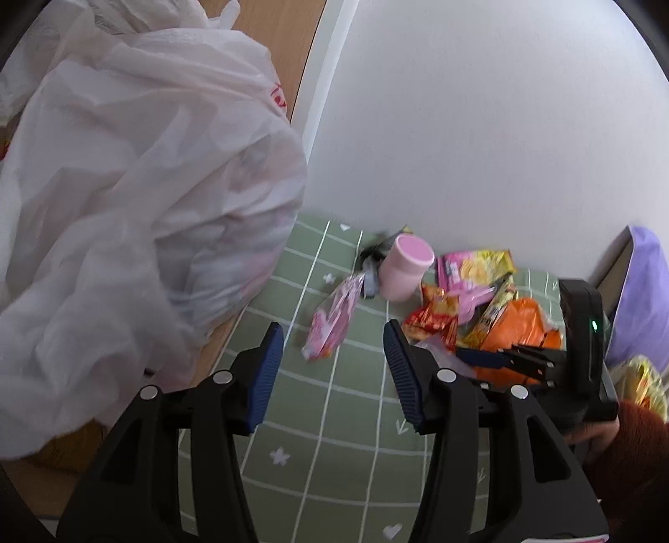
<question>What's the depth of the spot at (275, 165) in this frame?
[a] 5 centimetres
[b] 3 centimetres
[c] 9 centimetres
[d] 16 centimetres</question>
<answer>d</answer>
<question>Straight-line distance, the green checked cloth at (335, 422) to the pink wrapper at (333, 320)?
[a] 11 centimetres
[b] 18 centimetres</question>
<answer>a</answer>
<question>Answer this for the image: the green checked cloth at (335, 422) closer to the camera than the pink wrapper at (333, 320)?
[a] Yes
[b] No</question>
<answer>a</answer>
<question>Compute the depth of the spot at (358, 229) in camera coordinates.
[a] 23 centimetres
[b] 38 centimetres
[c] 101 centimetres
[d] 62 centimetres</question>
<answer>b</answer>
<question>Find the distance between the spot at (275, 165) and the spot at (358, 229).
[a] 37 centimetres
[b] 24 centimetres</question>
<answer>b</answer>
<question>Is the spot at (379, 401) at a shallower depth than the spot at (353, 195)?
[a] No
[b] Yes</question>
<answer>b</answer>
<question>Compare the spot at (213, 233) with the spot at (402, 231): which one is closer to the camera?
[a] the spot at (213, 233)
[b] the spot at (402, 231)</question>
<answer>a</answer>
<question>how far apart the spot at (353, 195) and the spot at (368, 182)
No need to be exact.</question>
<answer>3 centimetres</answer>
